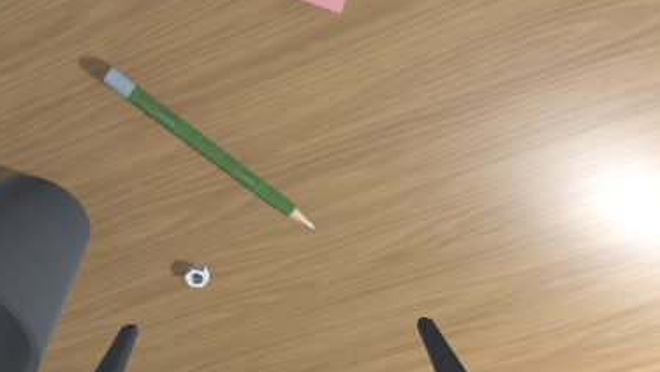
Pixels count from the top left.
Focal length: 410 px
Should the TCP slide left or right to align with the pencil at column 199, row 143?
left
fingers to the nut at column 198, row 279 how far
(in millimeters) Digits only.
139
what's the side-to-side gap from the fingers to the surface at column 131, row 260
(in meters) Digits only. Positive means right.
-0.091
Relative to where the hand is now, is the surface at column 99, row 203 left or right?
left
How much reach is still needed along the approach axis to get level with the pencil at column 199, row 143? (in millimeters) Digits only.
106
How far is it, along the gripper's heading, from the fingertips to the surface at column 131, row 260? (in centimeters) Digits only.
11.1
